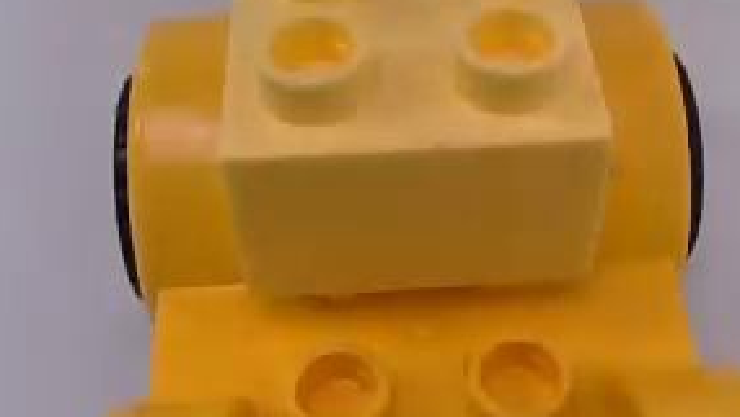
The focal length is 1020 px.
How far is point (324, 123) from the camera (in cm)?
8.5
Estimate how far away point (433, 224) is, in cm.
9.0
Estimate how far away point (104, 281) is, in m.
0.122
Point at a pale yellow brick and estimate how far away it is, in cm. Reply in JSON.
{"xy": [417, 151], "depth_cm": 8.4}
